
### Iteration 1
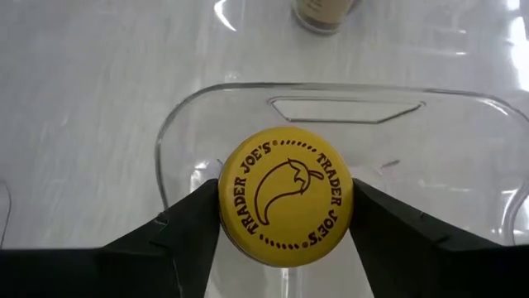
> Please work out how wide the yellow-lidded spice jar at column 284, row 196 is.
1.8 inches

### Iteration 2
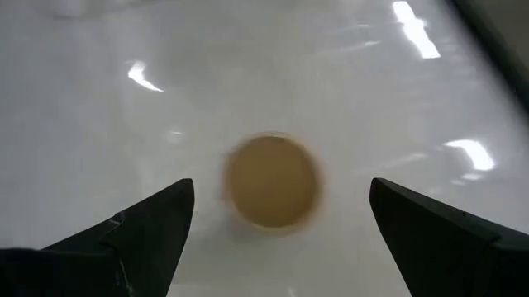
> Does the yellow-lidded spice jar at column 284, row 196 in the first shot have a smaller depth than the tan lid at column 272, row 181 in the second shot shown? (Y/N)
Y
